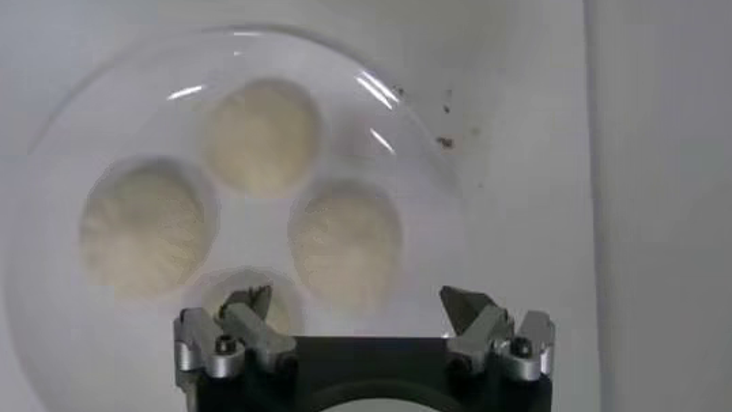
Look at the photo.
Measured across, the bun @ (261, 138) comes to 8.5 cm.
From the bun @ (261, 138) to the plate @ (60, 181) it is 13.6 cm.
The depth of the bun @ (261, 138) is 33.3 cm.
